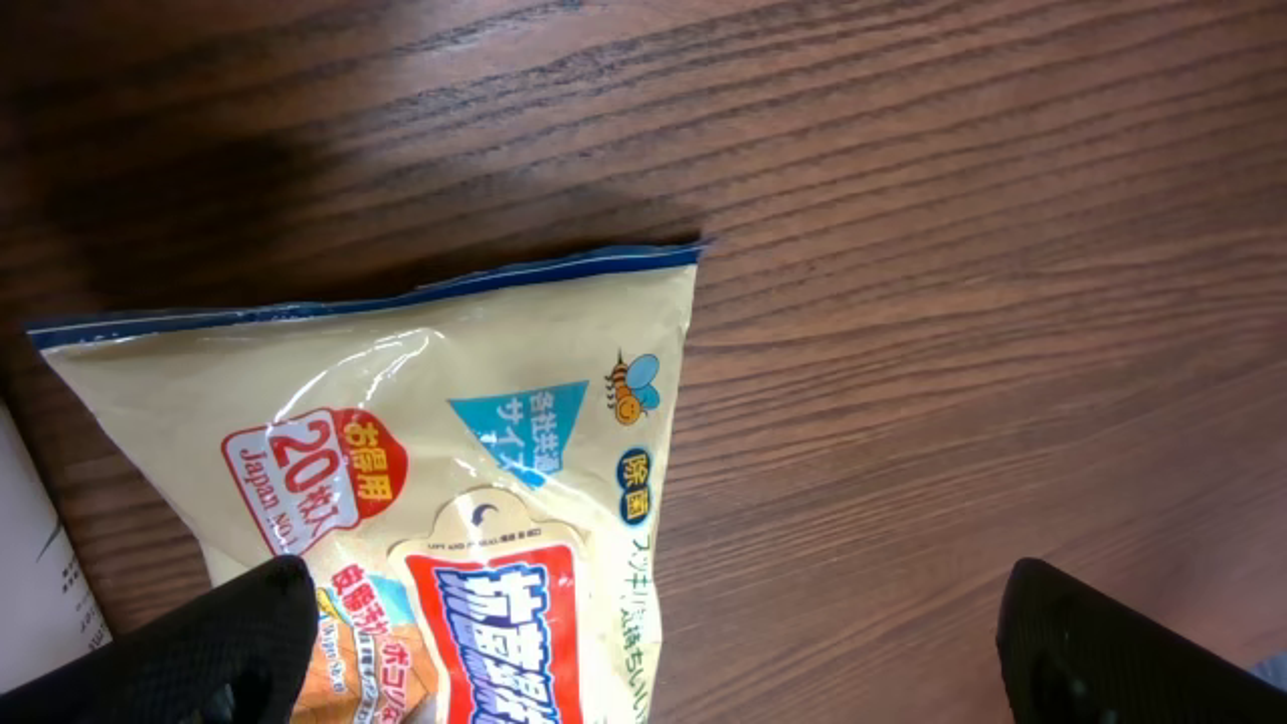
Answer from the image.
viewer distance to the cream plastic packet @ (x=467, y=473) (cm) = 15.0
